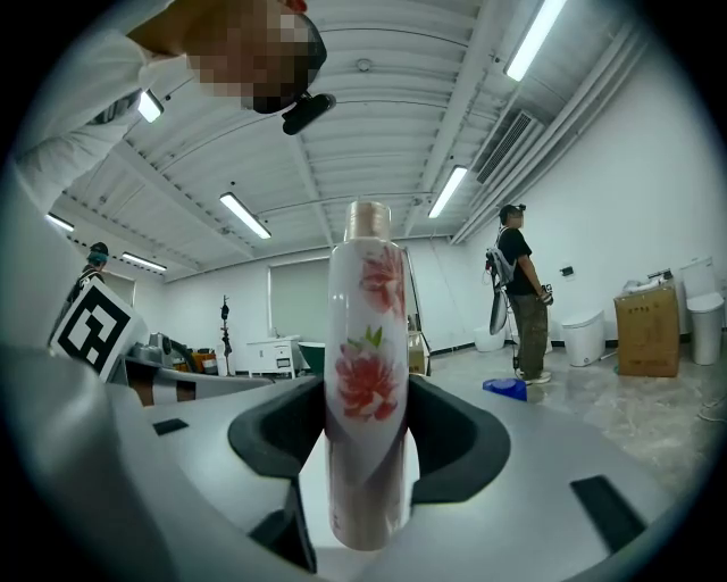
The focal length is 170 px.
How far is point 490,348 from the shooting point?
275.1 cm

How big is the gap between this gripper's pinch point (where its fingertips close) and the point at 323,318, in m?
3.824

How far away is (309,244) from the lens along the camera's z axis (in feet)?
12.279

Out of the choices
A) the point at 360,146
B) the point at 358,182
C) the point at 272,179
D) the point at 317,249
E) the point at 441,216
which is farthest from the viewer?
the point at 317,249

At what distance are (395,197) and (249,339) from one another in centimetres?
435.9

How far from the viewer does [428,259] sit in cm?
398.3

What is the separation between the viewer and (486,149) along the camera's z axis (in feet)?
5.485

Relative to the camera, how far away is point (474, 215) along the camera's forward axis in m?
2.858

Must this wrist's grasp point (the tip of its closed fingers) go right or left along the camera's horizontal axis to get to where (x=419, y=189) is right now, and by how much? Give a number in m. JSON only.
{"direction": "right", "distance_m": 0.910}

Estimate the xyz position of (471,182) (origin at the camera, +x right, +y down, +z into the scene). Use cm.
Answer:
(184.1, -189.8, 240.5)

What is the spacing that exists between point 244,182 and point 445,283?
4.330m

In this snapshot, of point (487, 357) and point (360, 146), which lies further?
point (487, 357)

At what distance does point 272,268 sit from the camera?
3.949 metres

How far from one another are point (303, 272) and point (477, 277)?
4.182 metres

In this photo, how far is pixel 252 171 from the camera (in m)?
1.746

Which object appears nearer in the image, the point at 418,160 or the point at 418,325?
the point at 418,160

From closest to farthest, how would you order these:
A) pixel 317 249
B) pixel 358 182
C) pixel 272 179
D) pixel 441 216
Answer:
pixel 272 179 < pixel 358 182 < pixel 441 216 < pixel 317 249

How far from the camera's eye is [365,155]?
1.897 metres

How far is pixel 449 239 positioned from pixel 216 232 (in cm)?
509.2

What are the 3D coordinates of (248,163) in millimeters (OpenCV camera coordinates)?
(-1492, -1625, 1608)

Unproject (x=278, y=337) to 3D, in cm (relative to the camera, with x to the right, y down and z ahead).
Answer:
(-200.3, 104.8, 361.2)

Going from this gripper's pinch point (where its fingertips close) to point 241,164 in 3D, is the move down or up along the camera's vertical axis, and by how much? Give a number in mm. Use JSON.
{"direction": "up", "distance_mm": 1668}

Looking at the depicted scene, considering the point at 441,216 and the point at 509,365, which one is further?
the point at 441,216

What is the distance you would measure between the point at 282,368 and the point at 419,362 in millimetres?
2529

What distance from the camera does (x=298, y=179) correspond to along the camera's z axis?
2.091m

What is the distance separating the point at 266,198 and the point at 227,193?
0.701 metres

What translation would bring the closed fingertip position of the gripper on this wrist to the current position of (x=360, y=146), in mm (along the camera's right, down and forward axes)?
(-61, -1862, 1647)
